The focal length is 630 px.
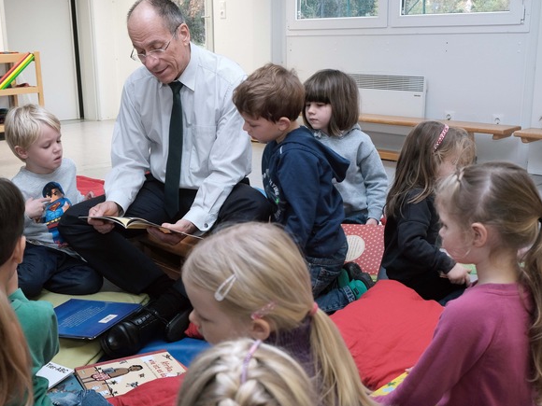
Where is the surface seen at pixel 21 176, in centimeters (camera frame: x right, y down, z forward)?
(-103, -11, 258)

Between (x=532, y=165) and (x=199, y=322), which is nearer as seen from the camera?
(x=199, y=322)

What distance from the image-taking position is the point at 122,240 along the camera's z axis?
2.46 m

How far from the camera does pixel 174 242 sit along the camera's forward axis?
7.87ft

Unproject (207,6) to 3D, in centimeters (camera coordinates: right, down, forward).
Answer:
(-73, -228, 723)

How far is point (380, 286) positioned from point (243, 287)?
1290 millimetres

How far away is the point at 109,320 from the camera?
2.21m

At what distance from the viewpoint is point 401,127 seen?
553 centimetres

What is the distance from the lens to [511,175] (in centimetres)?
134

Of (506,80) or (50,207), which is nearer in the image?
(50,207)

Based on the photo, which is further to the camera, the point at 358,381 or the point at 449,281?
the point at 449,281

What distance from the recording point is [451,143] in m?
2.27

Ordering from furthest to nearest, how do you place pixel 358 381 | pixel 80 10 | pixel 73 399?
pixel 80 10, pixel 73 399, pixel 358 381

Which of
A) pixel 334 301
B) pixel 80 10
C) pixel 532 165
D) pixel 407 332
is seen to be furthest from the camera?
pixel 80 10

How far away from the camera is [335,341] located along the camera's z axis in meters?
1.11

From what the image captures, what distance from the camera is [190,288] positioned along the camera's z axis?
1147 mm

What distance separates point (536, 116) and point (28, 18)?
238 inches

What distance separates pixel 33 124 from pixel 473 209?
184 centimetres

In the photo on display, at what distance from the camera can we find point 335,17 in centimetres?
605

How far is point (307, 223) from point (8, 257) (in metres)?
1.03

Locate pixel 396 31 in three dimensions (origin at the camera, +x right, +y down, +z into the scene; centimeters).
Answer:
(111, -151, 555)

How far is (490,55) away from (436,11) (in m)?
0.65

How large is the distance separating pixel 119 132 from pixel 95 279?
2.15ft
